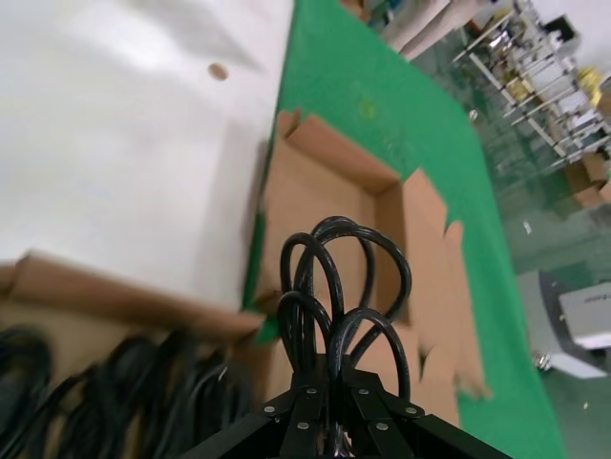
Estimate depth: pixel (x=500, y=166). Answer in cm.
Its depth is about 361.6 cm.
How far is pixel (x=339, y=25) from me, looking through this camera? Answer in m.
The depth is 0.763 m.
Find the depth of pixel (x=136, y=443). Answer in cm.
It's roughly 25.9 cm from the lens.
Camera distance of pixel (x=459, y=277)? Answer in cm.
64.1 cm or so.
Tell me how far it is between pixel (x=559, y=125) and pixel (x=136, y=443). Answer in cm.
Roughly 574.8 cm.
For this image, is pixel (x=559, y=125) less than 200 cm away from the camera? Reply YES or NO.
NO
